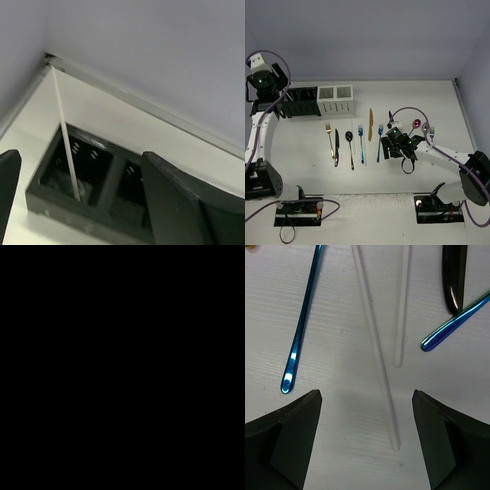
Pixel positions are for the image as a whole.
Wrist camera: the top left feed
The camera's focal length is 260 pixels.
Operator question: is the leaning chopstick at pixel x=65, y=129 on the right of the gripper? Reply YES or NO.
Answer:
NO
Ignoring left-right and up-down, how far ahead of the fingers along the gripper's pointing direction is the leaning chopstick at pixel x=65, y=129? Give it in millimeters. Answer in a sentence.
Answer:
The along-axis distance from the fingertips to the leaning chopstick at pixel x=65, y=129 works out to 131 mm.
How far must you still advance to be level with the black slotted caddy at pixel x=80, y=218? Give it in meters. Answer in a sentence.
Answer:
The approach-axis offset between the TCP and the black slotted caddy at pixel x=80, y=218 is 0.030 m.
